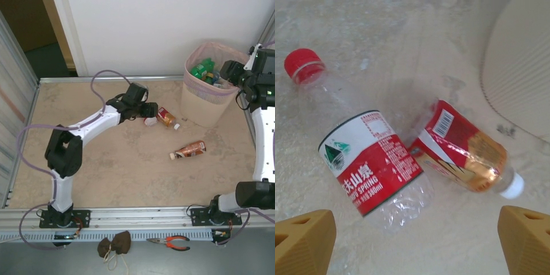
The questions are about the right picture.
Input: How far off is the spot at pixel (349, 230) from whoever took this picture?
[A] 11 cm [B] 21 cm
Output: [B] 21 cm
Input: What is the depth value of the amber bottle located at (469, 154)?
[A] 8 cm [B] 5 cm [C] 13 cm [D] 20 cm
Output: [D] 20 cm
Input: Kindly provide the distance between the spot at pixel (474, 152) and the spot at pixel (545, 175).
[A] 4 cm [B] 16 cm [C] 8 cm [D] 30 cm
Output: [B] 16 cm
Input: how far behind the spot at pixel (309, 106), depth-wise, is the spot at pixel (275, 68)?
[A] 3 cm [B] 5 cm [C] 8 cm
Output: [A] 3 cm
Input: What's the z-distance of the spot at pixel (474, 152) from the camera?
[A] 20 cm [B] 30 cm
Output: [A] 20 cm
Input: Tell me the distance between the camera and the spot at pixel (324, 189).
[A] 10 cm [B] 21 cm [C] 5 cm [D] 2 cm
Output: [B] 21 cm
